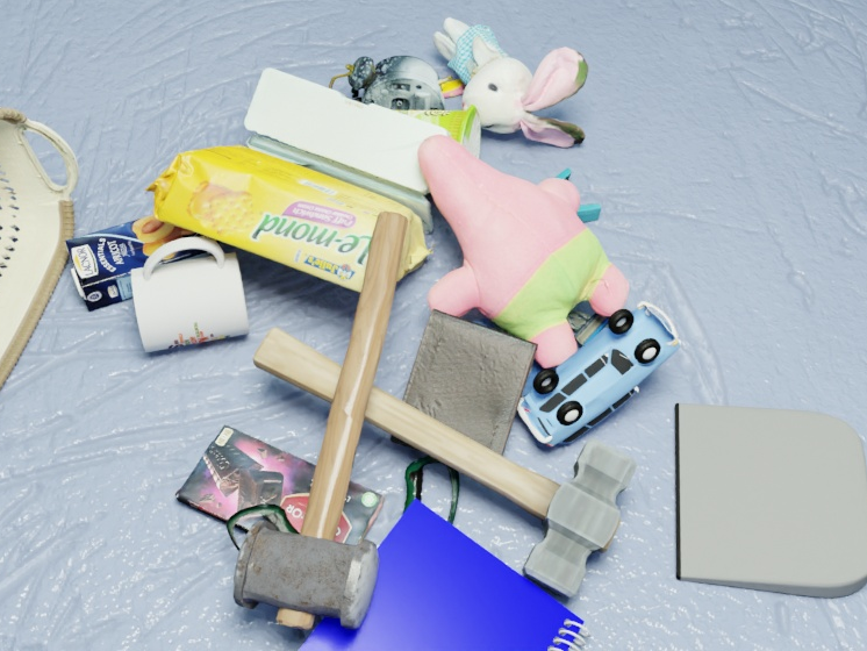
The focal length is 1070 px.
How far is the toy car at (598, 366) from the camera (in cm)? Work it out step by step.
Edge pixels: (527, 428), (670, 321)
True span across the view ≈ 15.5 cm
Span in the image = √((670 - 527)² + (428 - 321)²) = 179 px
Depth = focal length × true span / span in the image = 1070 × 15.5 / 179 = 92.7 cm
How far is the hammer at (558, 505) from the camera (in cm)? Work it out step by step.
Edge pixels: (263, 338), (614, 539)
True span across the view ≈ 32.7 cm
Span in the image = √((614 - 263)² + (539 - 338)²) = 404 px
Depth = focal length × true span / span in the image = 1070 × 32.7 / 404 = 86.6 cm
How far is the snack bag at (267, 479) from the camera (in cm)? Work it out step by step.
Edge pixels: (198, 462), (367, 536)
True span across the view ≈ 15.0 cm
Span in the image = √((367 - 198)² + (536 - 462)²) = 184 px
Depth = focal length × true span / span in the image = 1070 × 15.0 / 184 = 87.2 cm
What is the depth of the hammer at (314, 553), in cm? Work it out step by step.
Edge pixels: (382, 212), (345, 625)
True span across the view ≈ 31.9 cm
Span in the image = √((382 - 345)² + (625 - 212)²) = 415 px
Depth = focal length × true span / span in the image = 1070 × 31.9 / 415 = 82.2 cm
